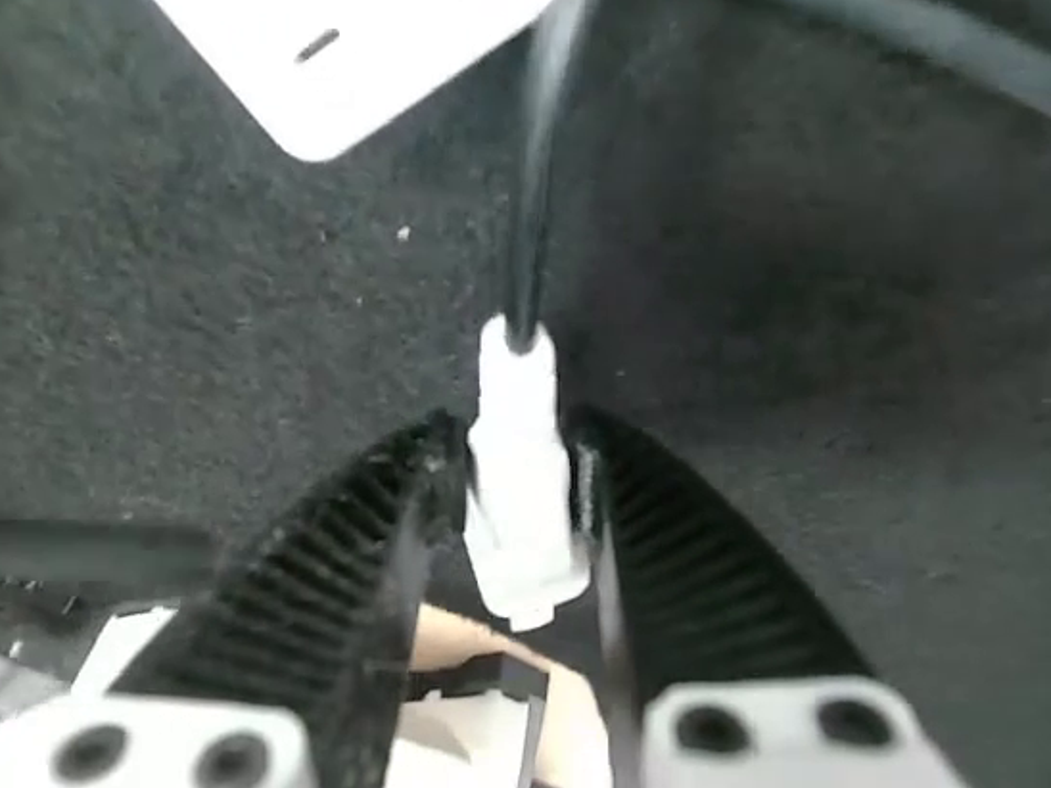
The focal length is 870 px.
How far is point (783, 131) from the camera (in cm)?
10.1
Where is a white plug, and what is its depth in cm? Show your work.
Location: (528, 555)
Endpoints: (474, 479), (571, 464)
Apparent size = sqrt((571 - 474)^2 + (479 - 464)^2) = 98 px
Physical size: about 1.3 cm
Distance = focal length * physical size / apparent size = 870 * 1.3 / 98 = 11.5 cm
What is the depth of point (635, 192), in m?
0.108
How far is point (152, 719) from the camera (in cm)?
7.4
